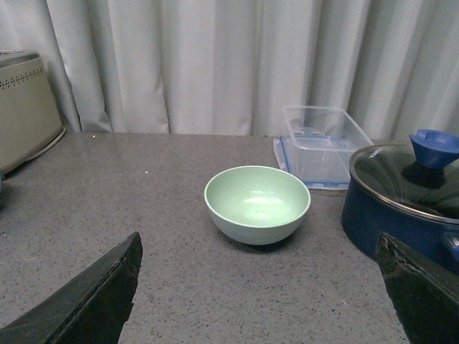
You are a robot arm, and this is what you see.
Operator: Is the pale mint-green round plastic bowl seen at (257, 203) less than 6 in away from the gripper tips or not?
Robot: no
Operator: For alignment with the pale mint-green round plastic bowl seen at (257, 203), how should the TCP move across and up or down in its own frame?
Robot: 1.3 in to the right, 7.3 in down
